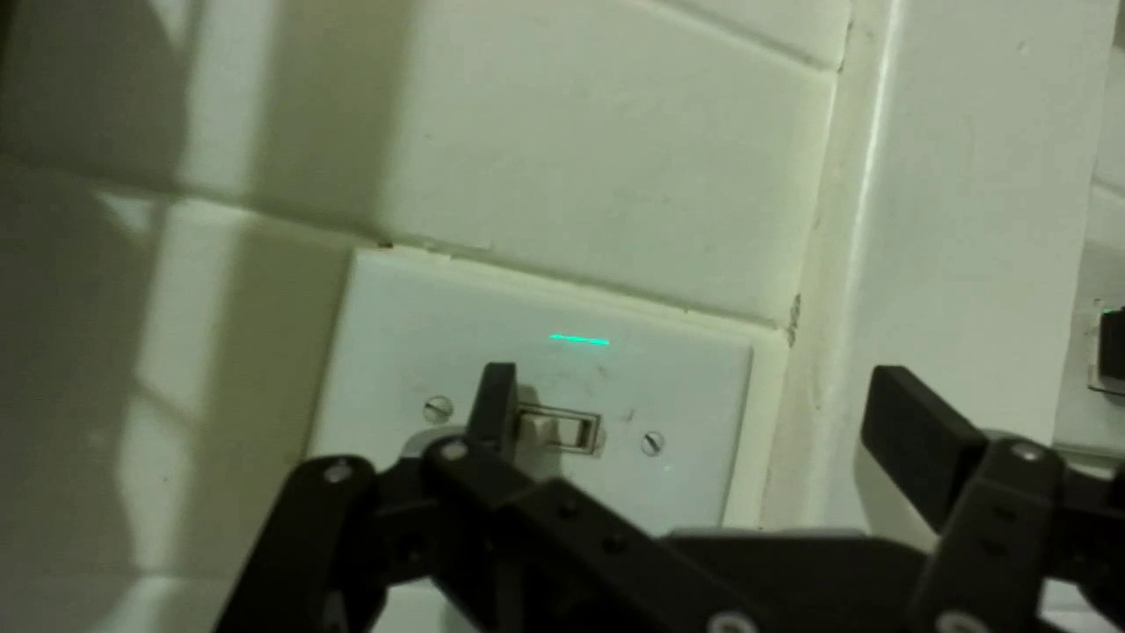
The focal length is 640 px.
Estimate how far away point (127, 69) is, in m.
0.14
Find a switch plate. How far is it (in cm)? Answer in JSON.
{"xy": [622, 363], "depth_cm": 17.7}
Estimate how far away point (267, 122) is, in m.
0.15
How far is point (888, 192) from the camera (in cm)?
19.1
